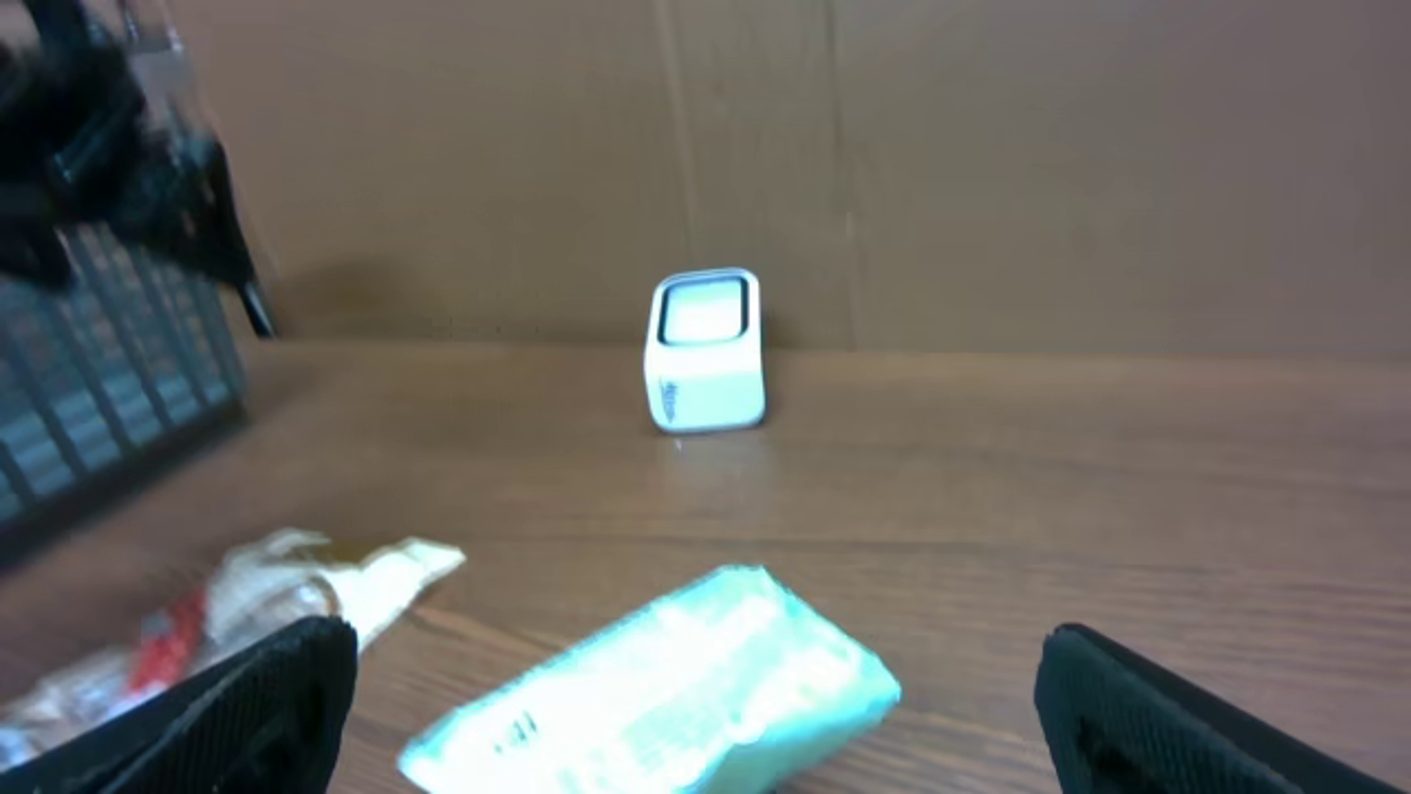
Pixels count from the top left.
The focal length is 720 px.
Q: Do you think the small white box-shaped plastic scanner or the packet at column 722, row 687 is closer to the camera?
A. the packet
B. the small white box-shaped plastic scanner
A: A
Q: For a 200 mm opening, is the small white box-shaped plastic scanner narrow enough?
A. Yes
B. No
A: A
